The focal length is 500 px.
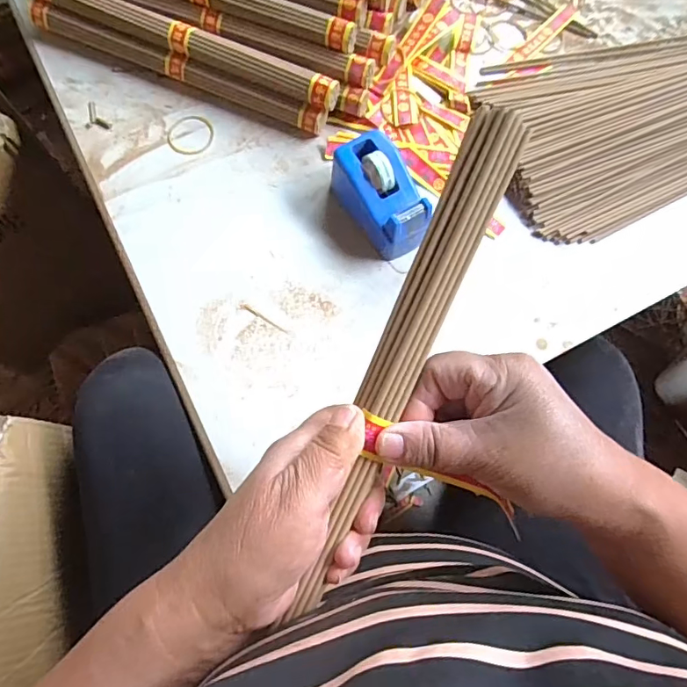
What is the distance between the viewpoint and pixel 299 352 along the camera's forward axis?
425mm

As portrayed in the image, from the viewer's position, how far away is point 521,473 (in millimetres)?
217

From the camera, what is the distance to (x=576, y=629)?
19.9cm

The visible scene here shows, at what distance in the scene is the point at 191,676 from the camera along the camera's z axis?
0.708 ft

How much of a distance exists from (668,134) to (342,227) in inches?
12.95

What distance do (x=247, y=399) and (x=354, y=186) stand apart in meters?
0.201

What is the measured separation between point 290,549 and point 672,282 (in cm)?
43.1

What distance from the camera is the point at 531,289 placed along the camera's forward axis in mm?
452

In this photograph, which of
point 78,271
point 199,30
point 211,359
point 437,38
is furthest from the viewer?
point 78,271

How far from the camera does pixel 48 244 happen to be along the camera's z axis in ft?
2.787

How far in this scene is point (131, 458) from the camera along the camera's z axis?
382 mm

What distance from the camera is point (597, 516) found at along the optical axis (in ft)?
0.721

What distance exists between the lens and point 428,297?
0.231 m

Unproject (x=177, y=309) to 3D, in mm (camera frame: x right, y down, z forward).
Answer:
(-142, -29, 427)

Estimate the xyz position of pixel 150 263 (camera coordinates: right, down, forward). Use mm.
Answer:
(-169, -71, 437)

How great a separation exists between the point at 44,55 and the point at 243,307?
35.1 centimetres

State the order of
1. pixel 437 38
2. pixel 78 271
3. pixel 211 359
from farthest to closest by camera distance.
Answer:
pixel 78 271 → pixel 437 38 → pixel 211 359

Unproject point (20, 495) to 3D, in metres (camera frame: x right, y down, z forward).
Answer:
(-0.269, 0.126, 0.415)

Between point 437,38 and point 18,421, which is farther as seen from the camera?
point 437,38

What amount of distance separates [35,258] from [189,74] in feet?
1.739

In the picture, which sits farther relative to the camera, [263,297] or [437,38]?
[437,38]

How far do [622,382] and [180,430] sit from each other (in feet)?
1.325

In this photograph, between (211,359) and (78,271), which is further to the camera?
(78,271)
